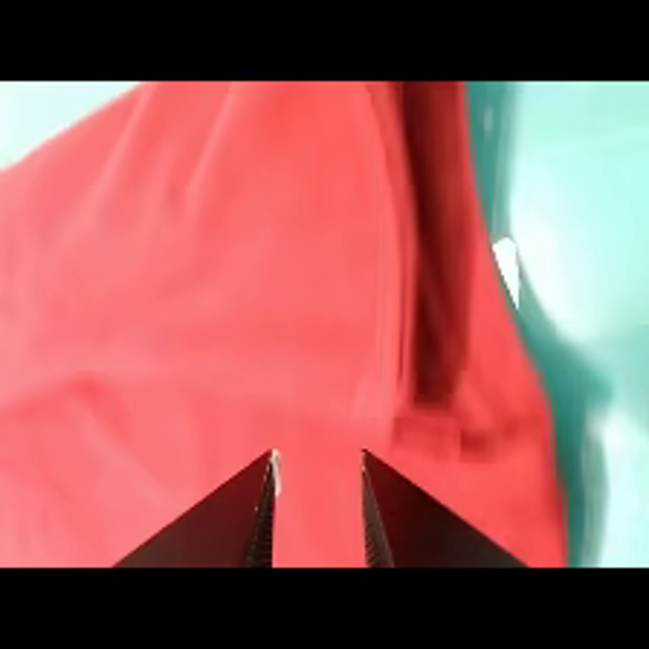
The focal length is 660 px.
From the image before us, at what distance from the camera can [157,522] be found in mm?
317

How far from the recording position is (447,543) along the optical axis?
4.43 inches

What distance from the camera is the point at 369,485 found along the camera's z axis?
0.143 metres

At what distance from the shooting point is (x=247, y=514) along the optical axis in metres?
0.129

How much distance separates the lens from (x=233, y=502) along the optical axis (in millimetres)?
133

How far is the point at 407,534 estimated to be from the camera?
118 millimetres
